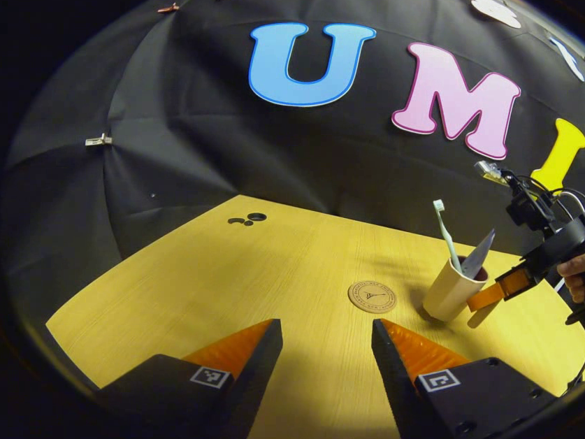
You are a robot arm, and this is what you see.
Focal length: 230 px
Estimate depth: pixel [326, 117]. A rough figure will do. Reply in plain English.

About 20 inches.

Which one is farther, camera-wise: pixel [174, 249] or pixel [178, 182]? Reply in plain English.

Looks like pixel [178, 182].

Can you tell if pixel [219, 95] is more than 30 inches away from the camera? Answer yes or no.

No

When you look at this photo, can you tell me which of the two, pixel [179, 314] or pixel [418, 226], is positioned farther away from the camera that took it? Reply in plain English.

I'd go with pixel [418, 226].

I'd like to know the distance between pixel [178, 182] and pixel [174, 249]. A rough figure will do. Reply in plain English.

Estimated: 13 inches.

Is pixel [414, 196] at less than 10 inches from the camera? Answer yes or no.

No

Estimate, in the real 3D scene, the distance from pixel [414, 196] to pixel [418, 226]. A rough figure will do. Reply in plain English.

Somewhere around 4 inches.

